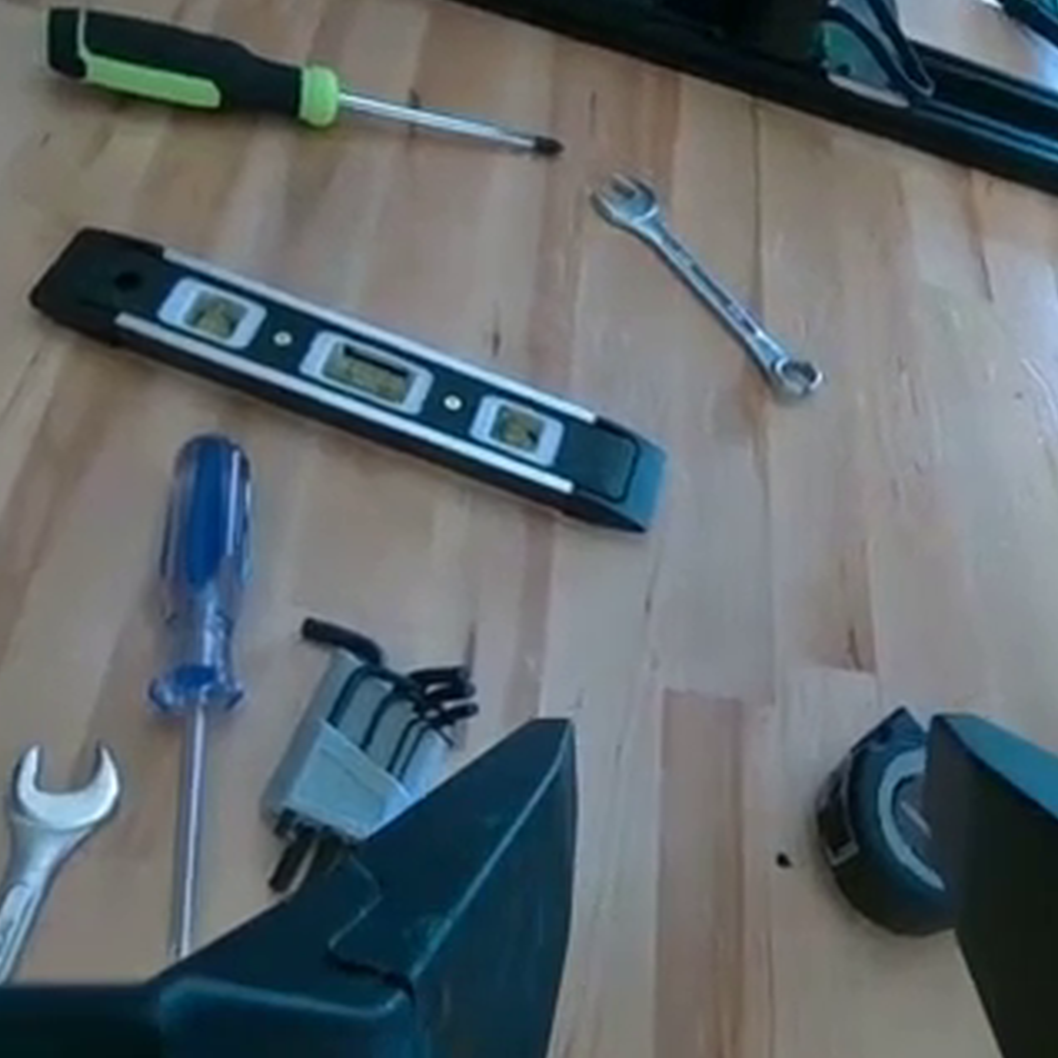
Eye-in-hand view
Question: If the blue-handled screwdriver at pixel (214, 474) tows the silver wrench at pixel (627, 201) behind it, which way is the pair heading in the image, left or right?
Answer: left

Question: After turning the image 90 degrees clockwise, is the green-handled screwdriver at pixel (148, 58) above or below the silver wrench at pixel (627, 201)?
Answer: above

Question: If you slide a sheet of paper down over the printed photo from its top edge, which of the blue-handled screwdriver at pixel (214, 474) or the silver wrench at pixel (627, 201) gets hidden first?
Answer: the silver wrench

Question: Where, left or right, would the green-handled screwdriver at pixel (148, 58) be in a left-right mirrored copy of the picture?
Answer: right

